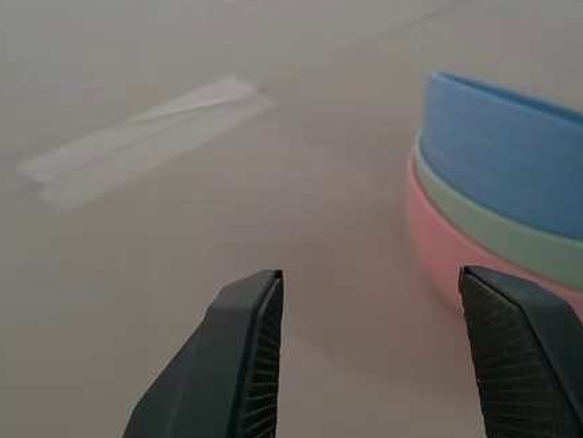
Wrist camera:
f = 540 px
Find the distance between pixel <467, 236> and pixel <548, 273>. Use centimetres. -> 3.2 centimetres
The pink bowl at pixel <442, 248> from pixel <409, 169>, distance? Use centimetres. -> The distance is about 3.7 centimetres.
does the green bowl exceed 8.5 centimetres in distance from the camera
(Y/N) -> Y
